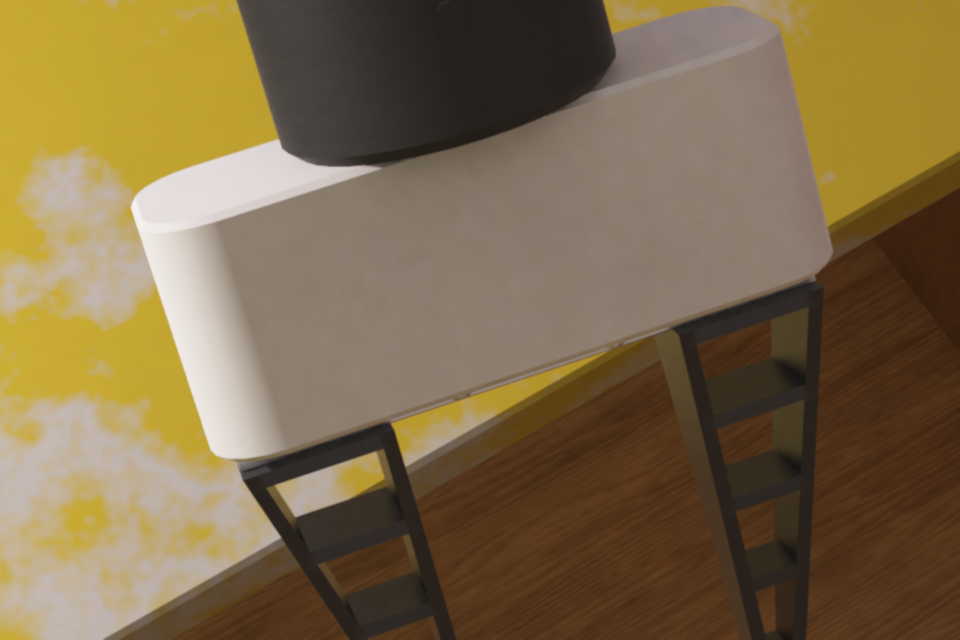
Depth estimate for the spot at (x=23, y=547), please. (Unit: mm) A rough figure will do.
approx. 748 mm

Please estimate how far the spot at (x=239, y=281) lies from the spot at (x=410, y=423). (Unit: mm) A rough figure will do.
approx. 288 mm

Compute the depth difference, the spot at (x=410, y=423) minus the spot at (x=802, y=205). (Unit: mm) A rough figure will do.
approx. 261 mm

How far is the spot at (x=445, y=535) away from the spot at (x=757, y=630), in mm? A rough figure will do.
approx. 1175 mm

